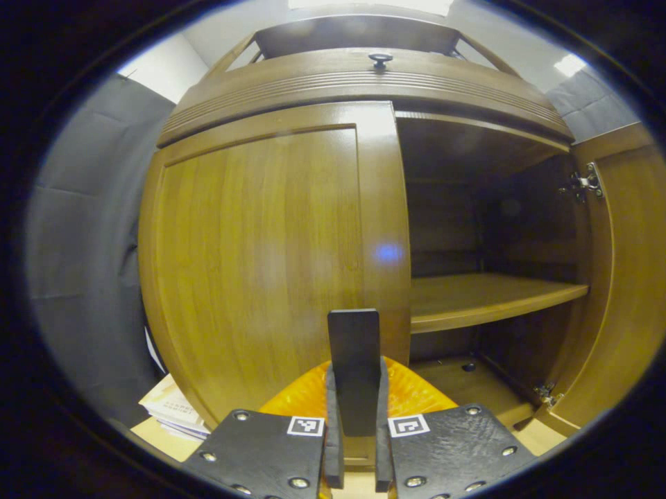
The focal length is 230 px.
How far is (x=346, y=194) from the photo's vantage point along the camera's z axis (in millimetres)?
138

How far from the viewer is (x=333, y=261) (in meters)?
0.140

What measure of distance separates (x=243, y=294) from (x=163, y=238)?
0.103 m

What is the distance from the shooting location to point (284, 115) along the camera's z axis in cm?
14.3

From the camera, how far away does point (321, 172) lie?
0.459ft

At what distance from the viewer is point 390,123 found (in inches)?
5.18

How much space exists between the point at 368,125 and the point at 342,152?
32 mm

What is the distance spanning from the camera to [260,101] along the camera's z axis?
0.510 feet

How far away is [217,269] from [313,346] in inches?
3.71

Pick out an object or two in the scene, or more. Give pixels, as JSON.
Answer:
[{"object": "shoe cabinet", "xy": [354, 76]}]

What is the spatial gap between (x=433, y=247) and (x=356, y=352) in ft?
1.302

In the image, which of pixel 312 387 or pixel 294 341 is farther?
pixel 294 341

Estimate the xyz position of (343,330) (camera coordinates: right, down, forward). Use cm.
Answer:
(0.5, 4.8, 10.9)

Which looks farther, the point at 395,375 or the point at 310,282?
the point at 310,282

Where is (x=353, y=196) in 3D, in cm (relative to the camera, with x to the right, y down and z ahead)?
(1.3, -3.8, 13.7)

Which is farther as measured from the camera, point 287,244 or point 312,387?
point 287,244

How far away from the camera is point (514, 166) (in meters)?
0.223

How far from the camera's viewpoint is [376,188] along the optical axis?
13.5cm
